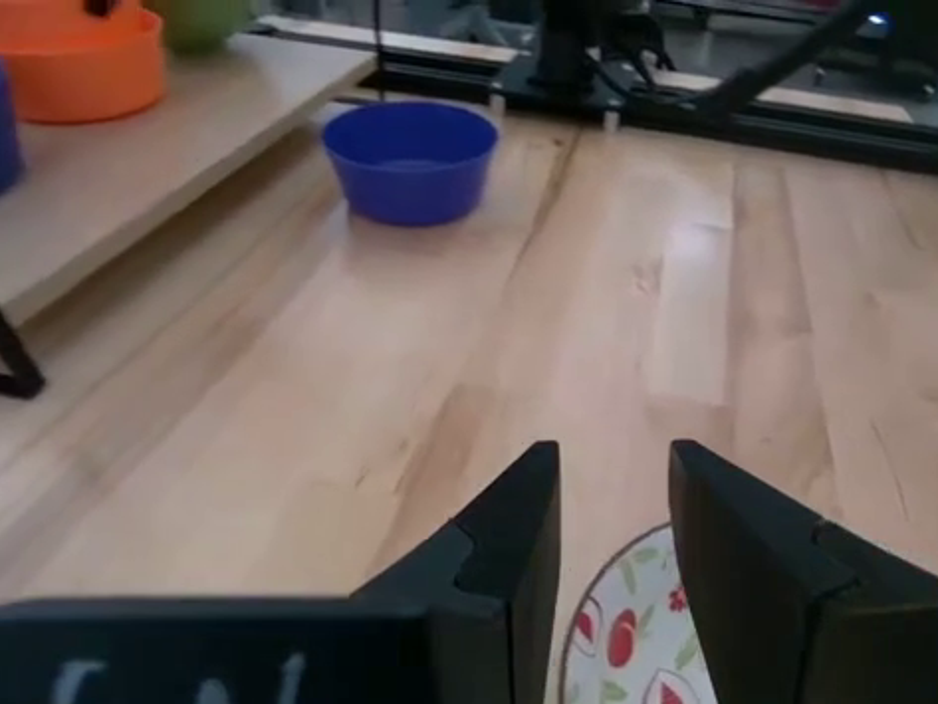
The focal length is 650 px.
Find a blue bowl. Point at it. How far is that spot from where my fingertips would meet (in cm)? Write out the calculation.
Where the fingertips would meet: pixel (620, 477), depth ≈ 11.0 cm
Blue bowl: pixel (407, 147), depth ≈ 49.2 cm
Ahead = object depth − fingertip depth = 49.2 − 11.0 = 38.2 cm
Right of the fingertips ≈ -12.7 cm
Down from the fingertips ≈ -18.6 cm
Distance = √(ahead² + right² + down²) = √(38.2² + (-12.7)² + (-18.6)²) = 44.3 cm
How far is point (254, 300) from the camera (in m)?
0.363
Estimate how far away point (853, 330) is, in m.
0.391
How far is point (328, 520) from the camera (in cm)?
26.1
